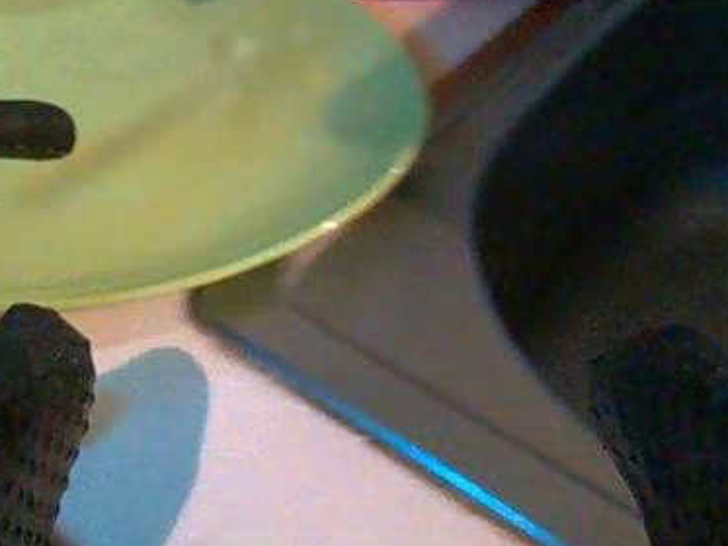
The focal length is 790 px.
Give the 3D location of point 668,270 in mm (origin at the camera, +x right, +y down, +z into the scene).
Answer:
(175, -1, 468)

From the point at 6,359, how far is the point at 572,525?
149 millimetres

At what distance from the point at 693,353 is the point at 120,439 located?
0.548ft

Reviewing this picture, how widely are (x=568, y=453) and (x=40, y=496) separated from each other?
0.502 ft

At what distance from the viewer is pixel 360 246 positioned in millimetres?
257

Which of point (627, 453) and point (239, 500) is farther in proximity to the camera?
point (239, 500)

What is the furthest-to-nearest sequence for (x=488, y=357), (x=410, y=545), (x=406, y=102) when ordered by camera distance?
1. (x=406, y=102)
2. (x=488, y=357)
3. (x=410, y=545)

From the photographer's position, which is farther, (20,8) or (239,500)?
(20,8)

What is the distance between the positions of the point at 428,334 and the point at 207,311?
6.7 cm

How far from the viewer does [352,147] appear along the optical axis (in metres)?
0.275

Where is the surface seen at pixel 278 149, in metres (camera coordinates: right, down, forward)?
(-0.031, -0.044, 0.281)

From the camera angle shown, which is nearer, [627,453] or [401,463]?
[627,453]

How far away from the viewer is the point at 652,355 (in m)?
0.093

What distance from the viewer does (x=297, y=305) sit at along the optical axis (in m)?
0.240

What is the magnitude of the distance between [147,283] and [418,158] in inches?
4.29

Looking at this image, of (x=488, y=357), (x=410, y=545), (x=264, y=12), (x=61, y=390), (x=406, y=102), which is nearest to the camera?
(x=61, y=390)

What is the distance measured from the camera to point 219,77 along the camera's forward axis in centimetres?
31.9

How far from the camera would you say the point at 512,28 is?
0.344 metres

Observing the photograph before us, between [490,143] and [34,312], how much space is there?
224 mm

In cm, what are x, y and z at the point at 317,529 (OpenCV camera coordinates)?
(-1.2, 6.4, 19.4)

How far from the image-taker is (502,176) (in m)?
0.302

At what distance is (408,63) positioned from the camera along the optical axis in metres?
0.305

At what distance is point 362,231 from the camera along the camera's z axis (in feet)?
0.857
